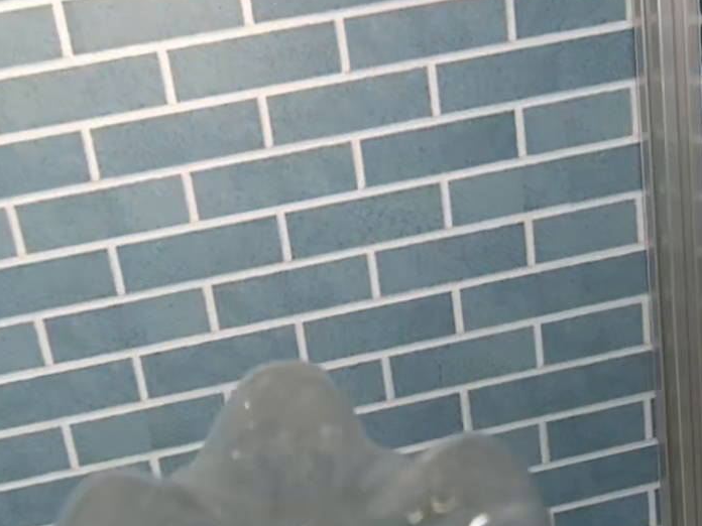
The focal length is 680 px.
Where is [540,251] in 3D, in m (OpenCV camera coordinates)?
(0.147, -0.011, 0.552)

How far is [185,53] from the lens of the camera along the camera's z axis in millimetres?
456

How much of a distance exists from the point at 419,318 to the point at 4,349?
0.32m

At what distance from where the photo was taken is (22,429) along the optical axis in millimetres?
520

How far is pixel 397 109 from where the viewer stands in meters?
0.50

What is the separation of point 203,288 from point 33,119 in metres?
0.17

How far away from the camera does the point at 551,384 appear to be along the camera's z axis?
590mm

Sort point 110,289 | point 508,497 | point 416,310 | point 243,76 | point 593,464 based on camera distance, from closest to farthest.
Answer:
point 508,497 < point 243,76 < point 110,289 < point 416,310 < point 593,464

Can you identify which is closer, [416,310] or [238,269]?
[238,269]

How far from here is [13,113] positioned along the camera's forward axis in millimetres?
446

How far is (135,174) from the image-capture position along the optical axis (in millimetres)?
475

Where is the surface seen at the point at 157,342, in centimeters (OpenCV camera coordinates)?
(-14.8, 5.5, 51.8)

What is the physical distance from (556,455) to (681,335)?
0.14 m

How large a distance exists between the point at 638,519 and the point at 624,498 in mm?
25

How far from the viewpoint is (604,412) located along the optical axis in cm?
60.6

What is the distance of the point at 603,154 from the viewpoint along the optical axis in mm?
537

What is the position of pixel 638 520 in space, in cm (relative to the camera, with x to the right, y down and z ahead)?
(24.8, 20.6, 64.4)

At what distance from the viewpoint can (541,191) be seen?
53.7cm

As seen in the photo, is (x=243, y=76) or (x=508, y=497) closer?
(x=508, y=497)

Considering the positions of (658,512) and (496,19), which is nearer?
(496,19)

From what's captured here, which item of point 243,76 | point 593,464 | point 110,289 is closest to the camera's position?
point 243,76

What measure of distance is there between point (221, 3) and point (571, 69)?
263 mm

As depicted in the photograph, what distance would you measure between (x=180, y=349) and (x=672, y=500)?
0.43 metres
